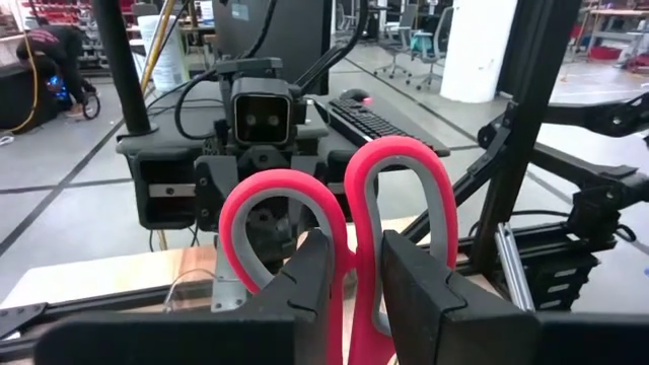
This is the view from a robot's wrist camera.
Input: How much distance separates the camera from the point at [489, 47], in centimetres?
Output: Approximately 389.0 centimetres.
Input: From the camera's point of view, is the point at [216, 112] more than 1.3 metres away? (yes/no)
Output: No.
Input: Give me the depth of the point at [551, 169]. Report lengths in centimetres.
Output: Approximately 59.4 centimetres.
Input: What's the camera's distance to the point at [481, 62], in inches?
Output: Approximately 157.3 inches.
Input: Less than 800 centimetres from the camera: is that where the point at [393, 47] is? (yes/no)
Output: Yes.
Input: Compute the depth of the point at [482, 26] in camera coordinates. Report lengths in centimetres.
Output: Approximately 379.6 centimetres.
